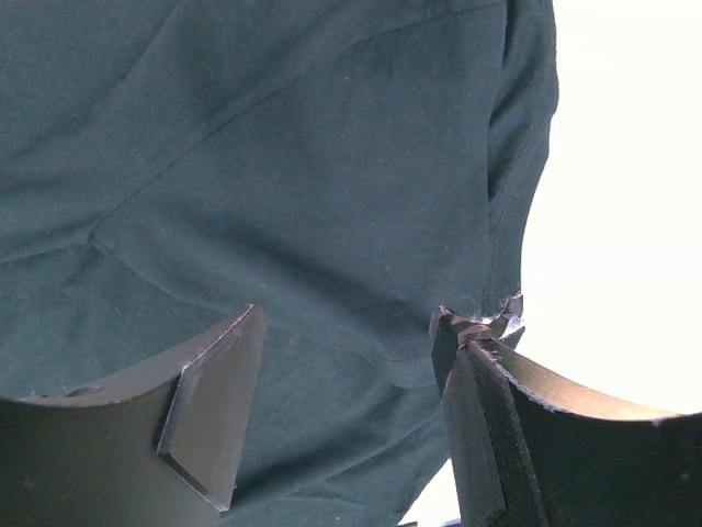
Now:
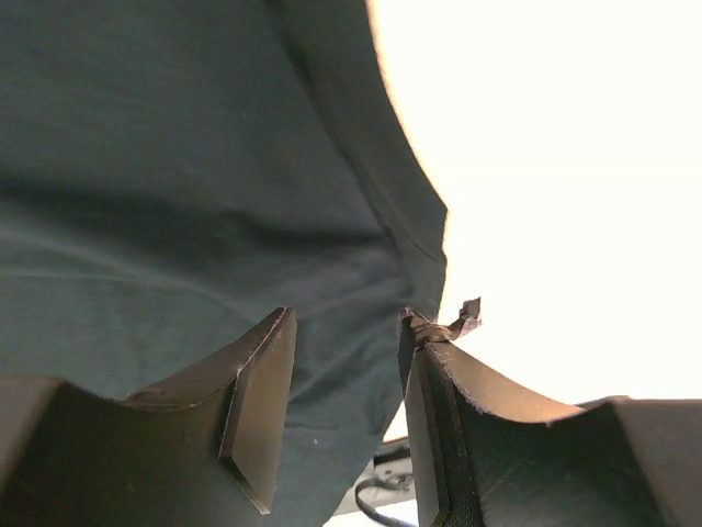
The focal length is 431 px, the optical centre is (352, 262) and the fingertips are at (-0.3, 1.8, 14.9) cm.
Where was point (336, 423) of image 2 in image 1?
[368, 497]
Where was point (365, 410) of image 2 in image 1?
[401, 485]
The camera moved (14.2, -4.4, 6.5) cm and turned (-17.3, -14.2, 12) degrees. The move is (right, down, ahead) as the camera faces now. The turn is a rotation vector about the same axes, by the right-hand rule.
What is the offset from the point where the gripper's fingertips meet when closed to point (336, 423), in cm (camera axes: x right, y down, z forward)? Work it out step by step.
In image 1: (368, 497)
Lens distortion: small
With the camera's turn undone = (368, 497) rotated by (17.3, 14.2, -12) degrees = (504, 337)
Parallax in x = 504 - 336 = 168 px
Pixels from centre = 504 - 352 = 152 px
Depth = (focal length * move right - pixels from centre * move ahead) / parallax = (431 * 14.2 - 152 * 6.5) / 168 = (6120.2 - 988) / 168 = 5132.2 / 168 = 30.5 cm
Right of the camera = (x - centre x) * depth / focal length = (336 - 352) * 30.5 / 431 = -1.1 cm
Down from the camera = (y - centre y) * depth / focal length = (423 - 262) * 30.5 / 431 = 11.4 cm
Offset = (right, down, depth) - fingertips = (-1.1, 11.4, 30.5) - (-0.3, 1.8, 14.9) = (-0.8, 9.6, 15.6) cm
Between the fingers? no
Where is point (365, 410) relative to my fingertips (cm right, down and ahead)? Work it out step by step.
In image 1: (401, 485)
Lens distortion: small
With the camera's turn undone = (401, 485) rotated by (17.3, 14.2, -12) degrees = (536, 323)
Parallax in x = 536 - 365 = 171 px
Pixels from centre = 536 - 352 = 184 px
Depth = (focal length * move right - pixels from centre * move ahead) / parallax = (431 * 14.2 - 184 * 6.5) / 171 = (6120.2 - 1196) / 171 = 4924.2 / 171 = 28.8 cm
Right of the camera = (x - centre x) * depth / focal length = (365 - 352) * 28.8 / 431 = 0.9 cm
Down from the camera = (y - centre y) * depth / focal length = (410 - 262) * 28.8 / 431 = 9.9 cm
Offset = (right, down, depth) - fingertips = (0.9, 9.9, 28.8) - (-0.3, 1.8, 14.9) = (1.2, 8.1, 13.9) cm
Between the fingers? no
